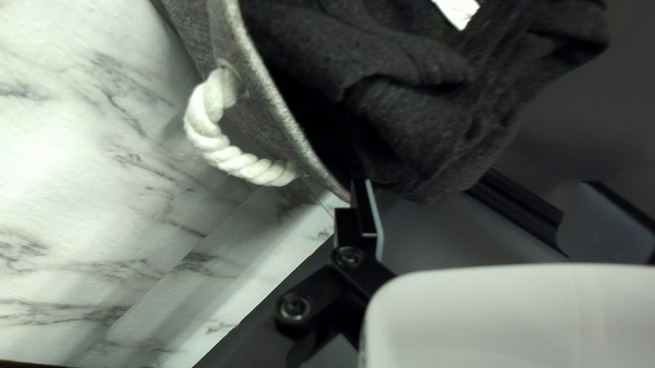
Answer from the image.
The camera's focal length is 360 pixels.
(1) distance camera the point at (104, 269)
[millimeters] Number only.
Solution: 297
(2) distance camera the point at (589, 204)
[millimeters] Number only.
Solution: 134
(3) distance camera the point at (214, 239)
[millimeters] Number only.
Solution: 352
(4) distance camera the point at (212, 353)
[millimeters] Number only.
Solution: 464
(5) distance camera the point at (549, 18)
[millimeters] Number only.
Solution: 229
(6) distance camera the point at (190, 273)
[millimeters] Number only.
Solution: 358
